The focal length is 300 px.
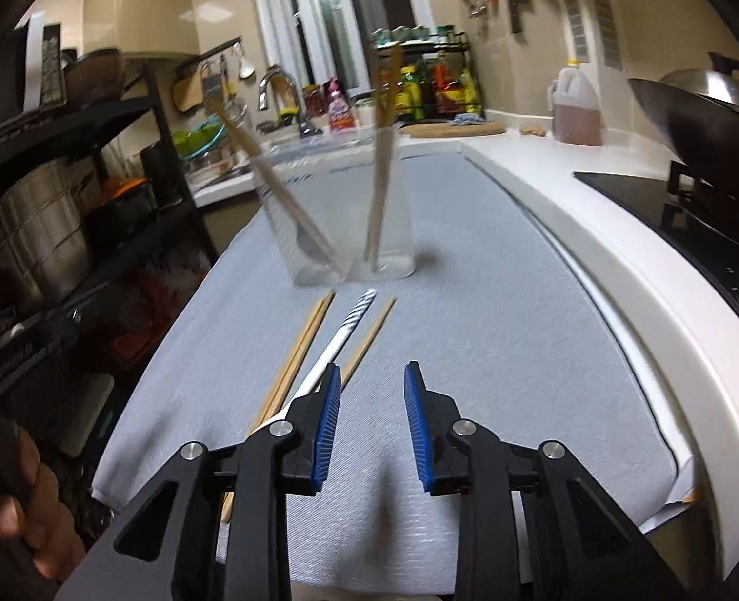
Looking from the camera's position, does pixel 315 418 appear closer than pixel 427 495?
Yes

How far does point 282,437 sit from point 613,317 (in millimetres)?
268

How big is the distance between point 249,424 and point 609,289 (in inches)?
12.53

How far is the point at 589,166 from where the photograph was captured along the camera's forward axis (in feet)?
1.316

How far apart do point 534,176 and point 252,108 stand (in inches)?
50.23

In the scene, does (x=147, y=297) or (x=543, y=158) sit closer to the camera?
(x=543, y=158)

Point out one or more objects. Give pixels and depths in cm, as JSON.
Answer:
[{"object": "oil jug", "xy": [574, 107], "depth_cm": 51.2}, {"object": "spoon handle", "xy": [352, 317], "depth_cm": 26.9}, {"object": "loose chopsticks", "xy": [299, 351], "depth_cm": 24.7}, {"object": "holder", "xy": [343, 215], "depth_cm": 28.2}]

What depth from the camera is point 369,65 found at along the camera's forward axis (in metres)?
1.046

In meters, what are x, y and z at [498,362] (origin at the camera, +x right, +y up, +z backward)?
(0.095, -0.045, -0.203)

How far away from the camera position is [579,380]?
170 millimetres

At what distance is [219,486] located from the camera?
6.5cm

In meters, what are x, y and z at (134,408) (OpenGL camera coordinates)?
(-0.238, -0.110, -0.220)

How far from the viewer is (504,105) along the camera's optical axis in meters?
0.768

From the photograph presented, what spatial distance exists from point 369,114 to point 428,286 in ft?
3.557

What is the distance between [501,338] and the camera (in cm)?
22.1

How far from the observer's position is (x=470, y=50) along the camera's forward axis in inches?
32.85

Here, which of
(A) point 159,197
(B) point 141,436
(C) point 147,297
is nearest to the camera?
(B) point 141,436

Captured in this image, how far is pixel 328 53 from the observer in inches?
40.46
